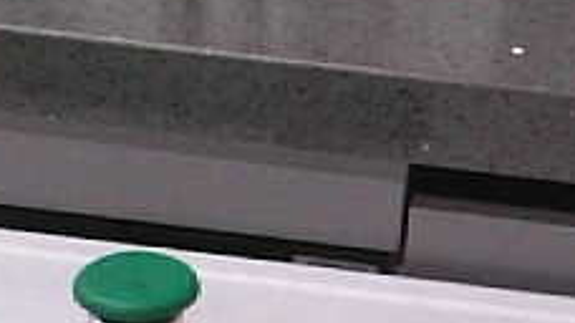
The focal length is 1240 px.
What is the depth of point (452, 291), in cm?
54.6
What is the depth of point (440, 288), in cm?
54.7
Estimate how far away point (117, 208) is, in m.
0.566
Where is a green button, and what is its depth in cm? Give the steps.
Location: (124, 288)
Opposite edges: (74, 287), (197, 287)
Span in the image = 197 - 74 = 123 px
True span ~ 3.7 cm
Depth = focal length * true span / span in the image = 1240 * 3.7 / 123 = 37.3 cm
